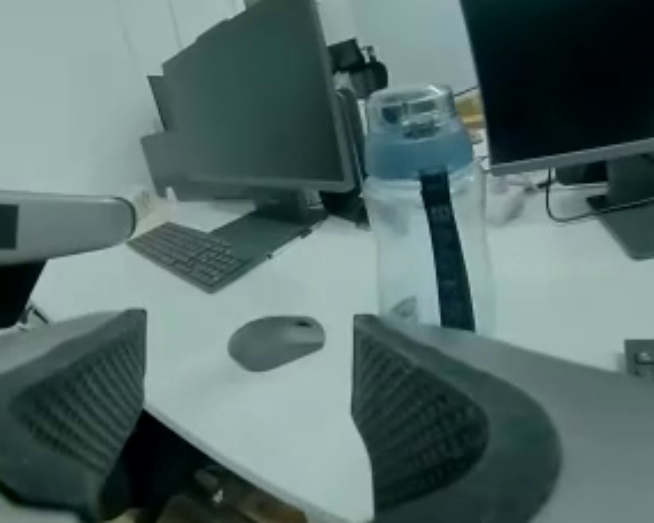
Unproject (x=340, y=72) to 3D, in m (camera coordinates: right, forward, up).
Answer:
(0.100, 1.582, 0.939)

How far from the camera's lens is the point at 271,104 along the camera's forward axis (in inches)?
20.64

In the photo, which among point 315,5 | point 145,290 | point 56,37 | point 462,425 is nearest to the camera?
point 462,425

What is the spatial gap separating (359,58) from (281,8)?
1311mm

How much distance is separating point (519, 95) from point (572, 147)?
3.84 inches

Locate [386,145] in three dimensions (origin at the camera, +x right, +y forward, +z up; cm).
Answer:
(3.8, 20.4, 6.8)

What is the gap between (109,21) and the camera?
1049 millimetres

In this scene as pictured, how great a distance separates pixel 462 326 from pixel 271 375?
0.223 meters

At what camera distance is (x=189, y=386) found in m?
0.372

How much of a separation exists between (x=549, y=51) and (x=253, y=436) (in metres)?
0.516

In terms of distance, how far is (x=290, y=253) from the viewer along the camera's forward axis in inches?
24.80

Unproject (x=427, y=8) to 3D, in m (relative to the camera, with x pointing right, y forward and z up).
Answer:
(0.873, 2.192, 1.857)

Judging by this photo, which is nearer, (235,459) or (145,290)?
(235,459)

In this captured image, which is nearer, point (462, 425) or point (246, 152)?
point (462, 425)

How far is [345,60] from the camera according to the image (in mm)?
1558

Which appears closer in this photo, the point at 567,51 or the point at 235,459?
the point at 235,459

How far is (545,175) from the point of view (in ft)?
2.096

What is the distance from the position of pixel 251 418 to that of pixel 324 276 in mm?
255

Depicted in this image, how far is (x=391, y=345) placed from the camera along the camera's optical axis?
88mm

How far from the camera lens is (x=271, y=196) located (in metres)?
0.757

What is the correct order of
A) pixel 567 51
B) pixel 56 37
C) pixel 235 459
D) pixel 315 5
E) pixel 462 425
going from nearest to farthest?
pixel 462 425 < pixel 235 459 < pixel 567 51 < pixel 315 5 < pixel 56 37

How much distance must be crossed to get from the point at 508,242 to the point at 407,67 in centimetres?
253.6

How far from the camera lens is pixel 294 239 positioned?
0.675m
